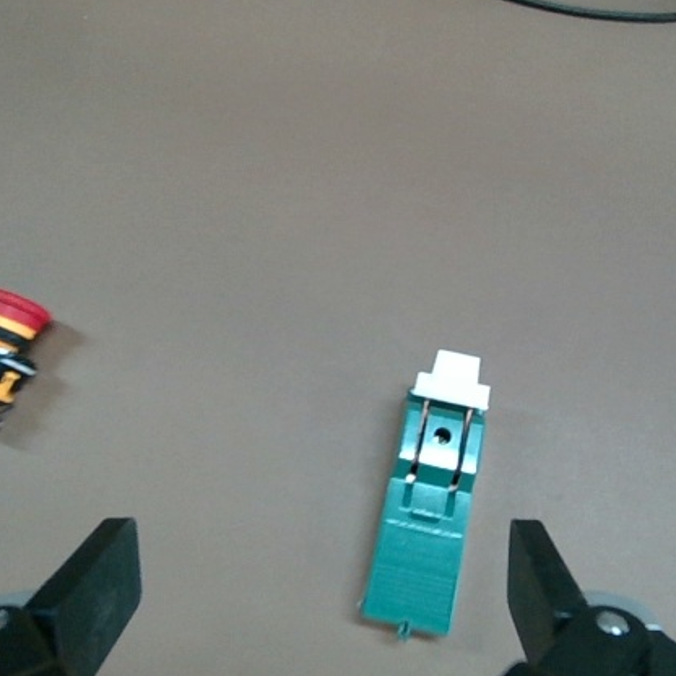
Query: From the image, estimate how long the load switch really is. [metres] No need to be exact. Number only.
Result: 0.14
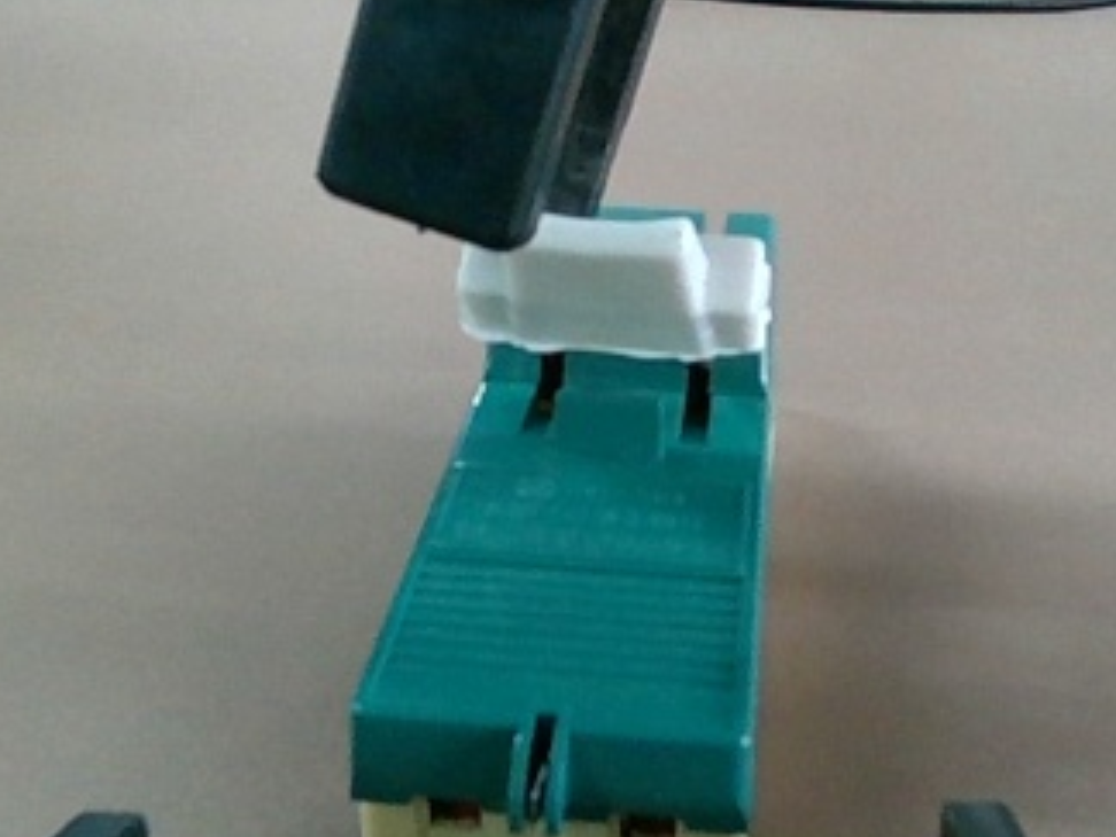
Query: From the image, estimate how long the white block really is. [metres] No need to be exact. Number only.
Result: 0.04
